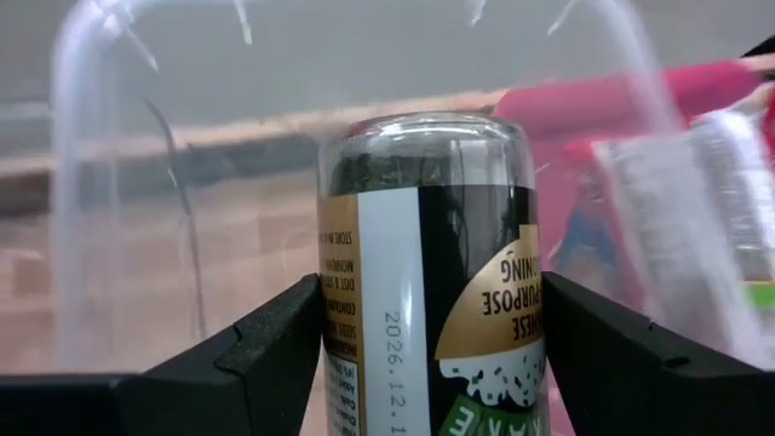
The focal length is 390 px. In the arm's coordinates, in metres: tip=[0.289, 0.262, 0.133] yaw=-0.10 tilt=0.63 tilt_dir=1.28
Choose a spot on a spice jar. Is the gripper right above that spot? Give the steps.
Spice jar: at (423, 267)
Where the gripper would land: (427, 290)
Gap right in the image: about -0.006 m
Gap up in the image: about 0.002 m
Image right, in the arm's axes = (cos(yaw), sin(yaw)) = (cos(-0.10), sin(-0.10)) = (0.995, -0.100)
Image up, in the arm's axes = (-sin(yaw), cos(yaw)) = (0.100, 0.995)
Move = gap right * image right + gap up * image up = -0.006 * (0.995, -0.100) + 0.002 * (0.100, 0.995) = (-0.006, 0.003) m
Target = tip + move = (0.289, 0.262) + (-0.006, 0.003) = (0.283, 0.265) m
Length of the move = sqrt((-0.006)^2 + 0.003^2) = 0.007 m
Lined up (within 0.02 m)? 0.007 < 0.02, so yes
